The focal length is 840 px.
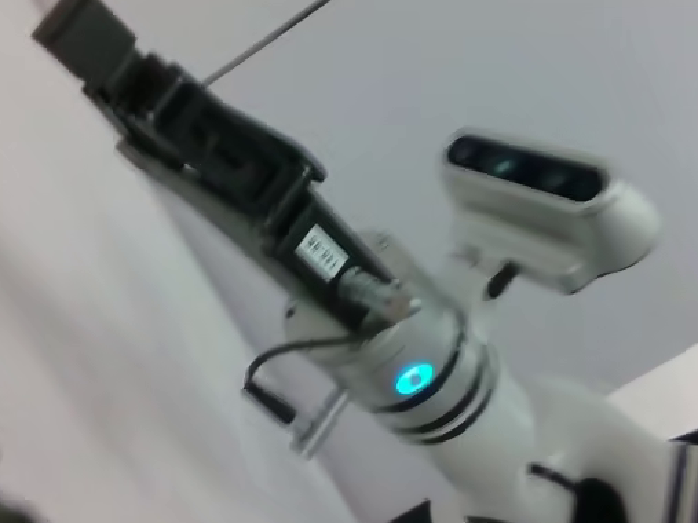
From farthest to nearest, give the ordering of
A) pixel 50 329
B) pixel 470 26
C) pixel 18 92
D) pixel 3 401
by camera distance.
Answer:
pixel 470 26 > pixel 18 92 > pixel 50 329 > pixel 3 401

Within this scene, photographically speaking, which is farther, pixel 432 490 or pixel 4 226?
pixel 432 490

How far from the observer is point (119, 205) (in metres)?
0.539

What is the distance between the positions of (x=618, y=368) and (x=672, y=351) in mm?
41

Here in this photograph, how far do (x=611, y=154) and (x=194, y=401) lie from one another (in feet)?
1.153

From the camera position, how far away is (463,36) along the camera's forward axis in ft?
2.020

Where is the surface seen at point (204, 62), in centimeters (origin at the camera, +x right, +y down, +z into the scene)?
(-10.9, -15.0, 63.7)

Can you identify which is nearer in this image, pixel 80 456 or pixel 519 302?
pixel 80 456

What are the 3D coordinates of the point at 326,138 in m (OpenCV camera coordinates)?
(-0.017, -0.093, 0.635)

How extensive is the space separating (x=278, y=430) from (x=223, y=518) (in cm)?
15.5

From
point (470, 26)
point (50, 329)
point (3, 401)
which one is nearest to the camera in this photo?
point (3, 401)

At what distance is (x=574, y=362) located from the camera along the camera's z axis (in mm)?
646

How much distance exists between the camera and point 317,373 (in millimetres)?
662

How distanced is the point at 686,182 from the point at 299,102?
28.8 centimetres

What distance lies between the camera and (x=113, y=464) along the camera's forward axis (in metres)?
0.362

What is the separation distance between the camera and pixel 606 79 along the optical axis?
612mm

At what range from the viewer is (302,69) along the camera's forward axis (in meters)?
0.629

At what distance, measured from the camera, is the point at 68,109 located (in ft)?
1.803

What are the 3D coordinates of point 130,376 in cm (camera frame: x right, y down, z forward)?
(-11.1, 5.8, 42.2)

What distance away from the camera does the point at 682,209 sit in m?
0.623

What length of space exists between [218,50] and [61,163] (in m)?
0.188

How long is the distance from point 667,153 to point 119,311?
0.403 meters

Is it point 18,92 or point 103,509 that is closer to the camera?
point 103,509
